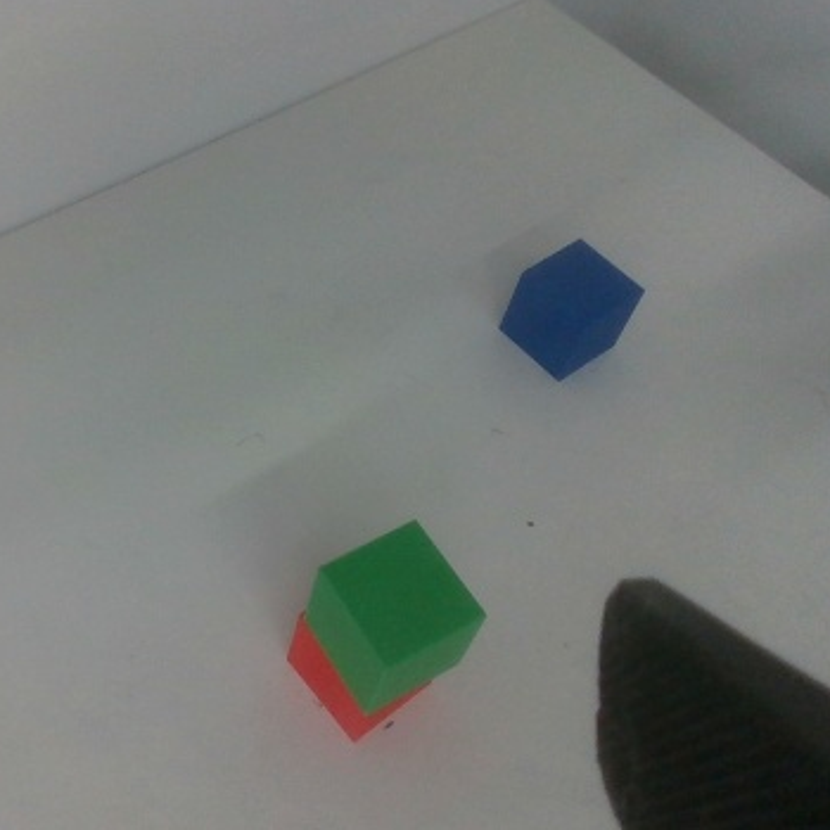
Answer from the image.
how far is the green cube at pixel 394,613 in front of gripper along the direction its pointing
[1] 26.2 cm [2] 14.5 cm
1

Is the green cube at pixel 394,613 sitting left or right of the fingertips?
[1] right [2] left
1

